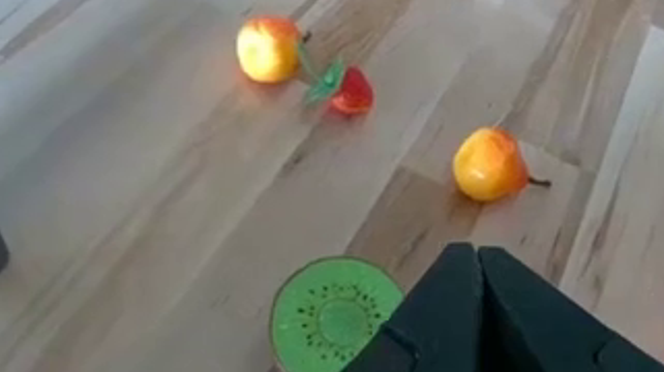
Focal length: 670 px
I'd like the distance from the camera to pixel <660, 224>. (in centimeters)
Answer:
30.8
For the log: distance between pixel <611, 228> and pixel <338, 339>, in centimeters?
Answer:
15.5
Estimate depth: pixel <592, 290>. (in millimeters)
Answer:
282
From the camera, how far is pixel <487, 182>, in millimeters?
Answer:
290
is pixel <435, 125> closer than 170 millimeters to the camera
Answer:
No.
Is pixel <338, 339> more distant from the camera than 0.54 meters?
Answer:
No.
